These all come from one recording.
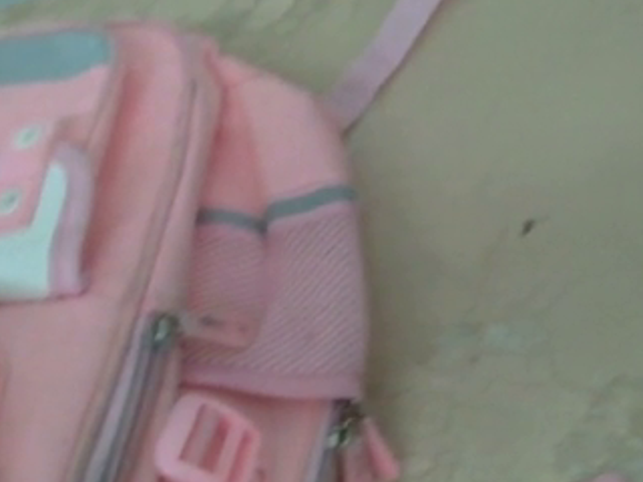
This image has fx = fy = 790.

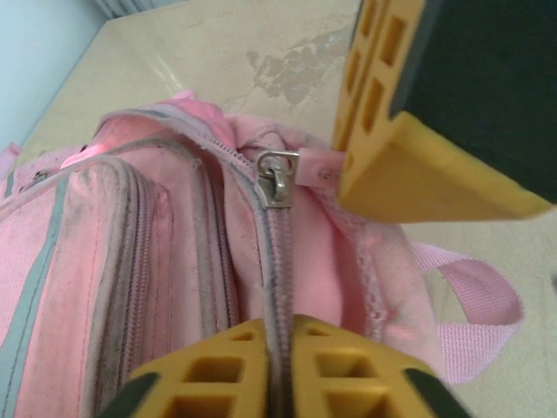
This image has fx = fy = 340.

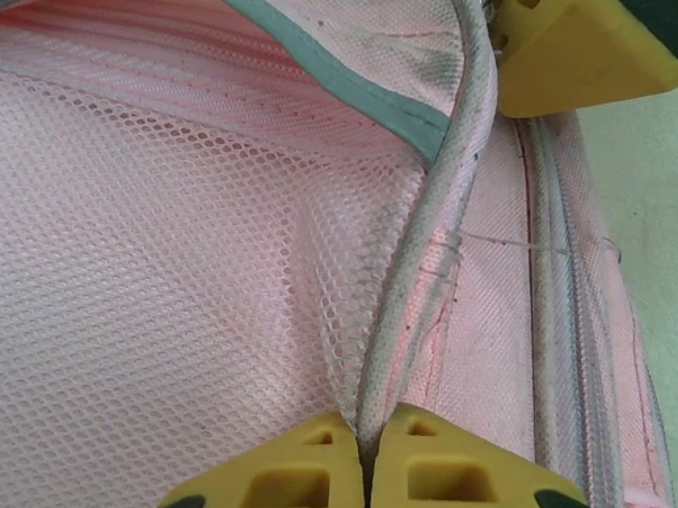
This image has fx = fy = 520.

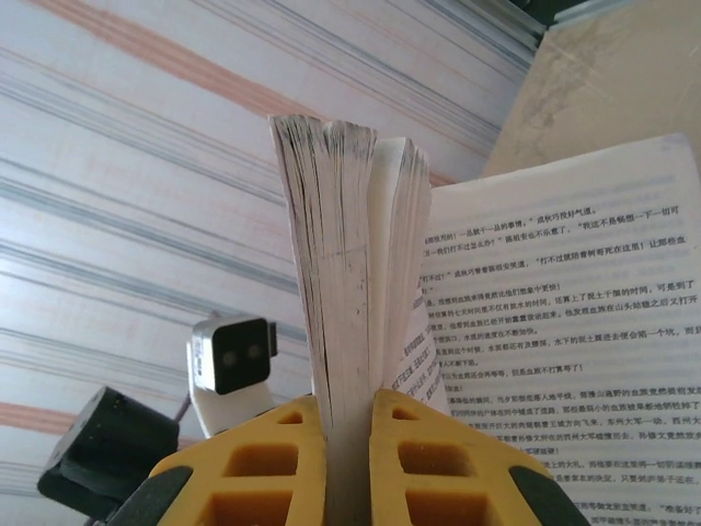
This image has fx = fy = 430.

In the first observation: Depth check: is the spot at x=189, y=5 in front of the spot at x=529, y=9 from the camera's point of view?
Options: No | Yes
No
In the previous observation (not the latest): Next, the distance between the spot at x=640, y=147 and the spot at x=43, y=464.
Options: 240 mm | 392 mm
240 mm
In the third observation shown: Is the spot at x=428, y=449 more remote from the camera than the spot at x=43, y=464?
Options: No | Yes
No
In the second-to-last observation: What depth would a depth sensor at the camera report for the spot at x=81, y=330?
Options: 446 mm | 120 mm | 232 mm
120 mm
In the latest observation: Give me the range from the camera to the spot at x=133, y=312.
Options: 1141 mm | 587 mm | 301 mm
587 mm
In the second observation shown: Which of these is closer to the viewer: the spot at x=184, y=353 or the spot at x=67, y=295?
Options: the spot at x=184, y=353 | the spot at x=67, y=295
the spot at x=184, y=353
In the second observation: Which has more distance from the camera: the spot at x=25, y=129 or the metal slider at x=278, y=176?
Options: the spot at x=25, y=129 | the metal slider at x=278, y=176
the spot at x=25, y=129
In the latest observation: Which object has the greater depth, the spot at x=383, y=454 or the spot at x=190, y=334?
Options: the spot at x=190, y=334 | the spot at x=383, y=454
the spot at x=190, y=334
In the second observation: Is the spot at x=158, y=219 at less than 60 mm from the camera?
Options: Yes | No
No
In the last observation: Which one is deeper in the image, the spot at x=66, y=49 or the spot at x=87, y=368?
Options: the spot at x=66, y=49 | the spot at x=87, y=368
the spot at x=87, y=368
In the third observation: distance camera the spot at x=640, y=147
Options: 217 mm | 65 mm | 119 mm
217 mm
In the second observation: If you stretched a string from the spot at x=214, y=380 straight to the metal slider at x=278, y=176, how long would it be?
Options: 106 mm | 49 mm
49 mm
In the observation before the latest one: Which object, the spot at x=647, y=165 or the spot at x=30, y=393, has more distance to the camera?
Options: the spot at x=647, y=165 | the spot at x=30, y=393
the spot at x=647, y=165
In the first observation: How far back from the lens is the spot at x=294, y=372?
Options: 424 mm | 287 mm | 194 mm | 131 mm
287 mm
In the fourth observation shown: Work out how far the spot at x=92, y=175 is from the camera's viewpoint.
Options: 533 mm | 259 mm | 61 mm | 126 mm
533 mm
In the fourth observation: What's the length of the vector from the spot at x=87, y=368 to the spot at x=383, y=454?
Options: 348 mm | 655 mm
655 mm
